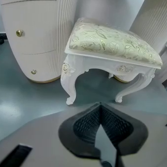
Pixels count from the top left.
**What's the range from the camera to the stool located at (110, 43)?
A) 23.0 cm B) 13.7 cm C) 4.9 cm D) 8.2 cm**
B

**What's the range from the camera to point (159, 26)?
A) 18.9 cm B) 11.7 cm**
A

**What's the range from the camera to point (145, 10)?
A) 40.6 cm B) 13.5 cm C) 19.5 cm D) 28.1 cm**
C

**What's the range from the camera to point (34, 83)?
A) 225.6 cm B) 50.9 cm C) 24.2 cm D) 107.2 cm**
B

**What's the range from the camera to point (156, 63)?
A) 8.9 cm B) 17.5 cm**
B

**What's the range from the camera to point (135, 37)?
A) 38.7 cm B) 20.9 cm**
B

